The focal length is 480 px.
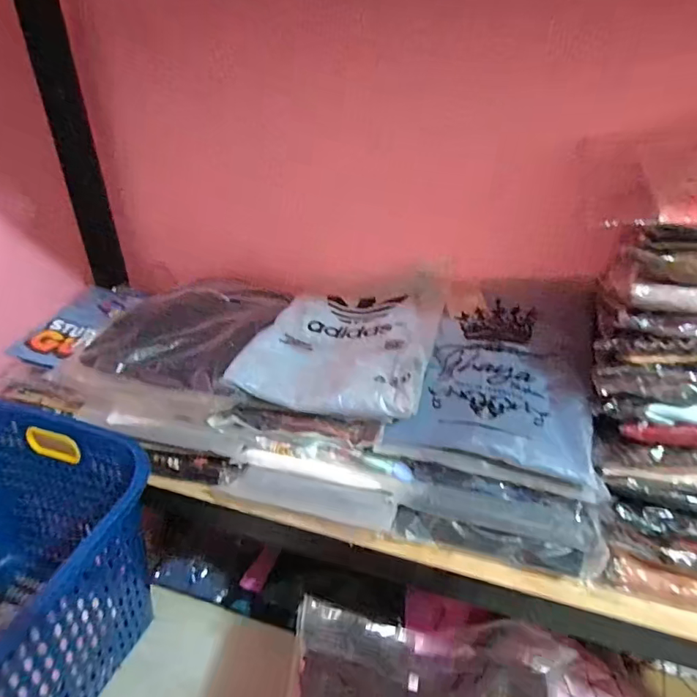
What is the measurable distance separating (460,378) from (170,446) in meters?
0.442

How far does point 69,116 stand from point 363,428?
0.760 m

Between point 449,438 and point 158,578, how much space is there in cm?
98.5

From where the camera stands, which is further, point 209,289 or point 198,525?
point 198,525

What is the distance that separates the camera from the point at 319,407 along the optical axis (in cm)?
63.4

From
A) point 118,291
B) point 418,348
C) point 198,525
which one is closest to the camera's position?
point 418,348

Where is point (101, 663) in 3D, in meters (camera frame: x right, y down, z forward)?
(-0.315, 0.402, 0.617)

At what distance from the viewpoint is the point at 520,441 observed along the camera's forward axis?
0.581 m

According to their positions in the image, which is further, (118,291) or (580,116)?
(118,291)

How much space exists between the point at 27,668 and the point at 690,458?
0.734 m

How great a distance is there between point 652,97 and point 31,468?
44.20 inches

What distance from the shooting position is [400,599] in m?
0.965

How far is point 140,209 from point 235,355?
493mm

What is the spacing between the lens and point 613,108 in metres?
0.713

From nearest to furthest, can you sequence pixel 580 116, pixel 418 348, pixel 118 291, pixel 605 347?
1. pixel 605 347
2. pixel 418 348
3. pixel 580 116
4. pixel 118 291

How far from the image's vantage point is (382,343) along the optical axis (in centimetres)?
72.4

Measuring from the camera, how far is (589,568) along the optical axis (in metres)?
0.588

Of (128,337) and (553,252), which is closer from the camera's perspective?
(128,337)

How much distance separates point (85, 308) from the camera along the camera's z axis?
90.7 cm

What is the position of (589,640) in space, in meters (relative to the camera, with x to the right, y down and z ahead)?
(0.514, 0.621, 1.031)

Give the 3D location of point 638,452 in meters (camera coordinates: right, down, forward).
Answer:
(0.340, 0.121, 0.567)

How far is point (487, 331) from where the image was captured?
0.717 m

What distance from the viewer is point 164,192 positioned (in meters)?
1.001
